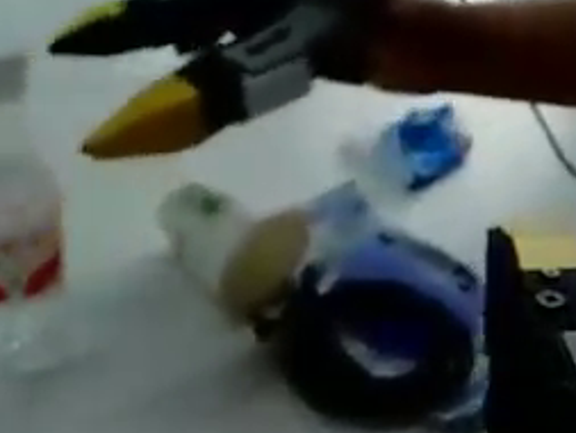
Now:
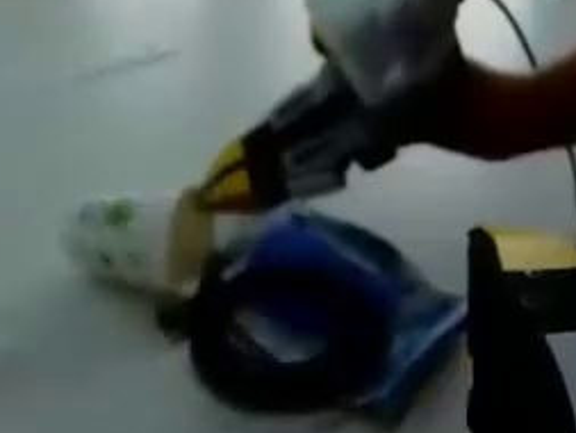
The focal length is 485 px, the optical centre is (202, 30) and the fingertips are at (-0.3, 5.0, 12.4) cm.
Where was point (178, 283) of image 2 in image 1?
[269, 291]
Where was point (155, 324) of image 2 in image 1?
[248, 330]
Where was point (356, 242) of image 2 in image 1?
[439, 264]
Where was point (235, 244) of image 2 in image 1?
[325, 258]
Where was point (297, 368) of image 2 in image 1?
[387, 382]
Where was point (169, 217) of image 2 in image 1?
[260, 226]
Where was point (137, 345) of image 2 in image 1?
[227, 350]
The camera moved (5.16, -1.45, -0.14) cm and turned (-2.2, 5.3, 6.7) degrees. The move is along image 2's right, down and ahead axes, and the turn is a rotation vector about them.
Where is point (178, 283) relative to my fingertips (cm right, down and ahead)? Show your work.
In image 1: (269, 291)
Lens distortion: too large to triangulate
Estimated depth ≈ 26.3 cm
Right of the camera ≈ -1.4 cm
Down from the camera ≈ 15.2 cm
Offset = (right, down, depth) − fingertips = (-1.4, 15.2, 26.3) − (-0.3, 5.0, 12.4) = (-1.1, 10.2, 13.9) cm
If I closed now, would that point be between the fingertips? no
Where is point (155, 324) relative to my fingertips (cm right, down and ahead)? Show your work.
In image 1: (248, 330)
Lens distortion: too large to triangulate
Estimated depth ≈ 25.9 cm
Right of the camera ≈ -2.9 cm
Down from the camera ≈ 18.2 cm
Offset = (right, down, depth) − fingertips = (-2.9, 18.2, 25.9) − (-0.3, 5.0, 12.4) = (-2.6, 13.2, 13.5) cm
If I closed now, would that point be between the fingertips? no
